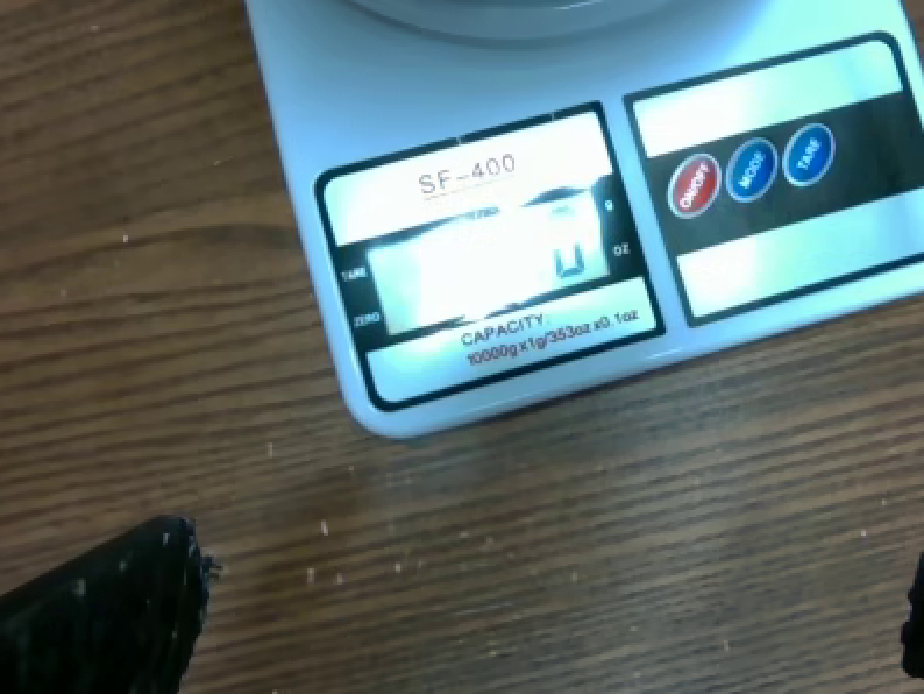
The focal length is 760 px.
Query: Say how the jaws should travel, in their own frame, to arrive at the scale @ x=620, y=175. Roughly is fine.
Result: 1 centimetre to the right, 2 centimetres up and 10 centimetres forward
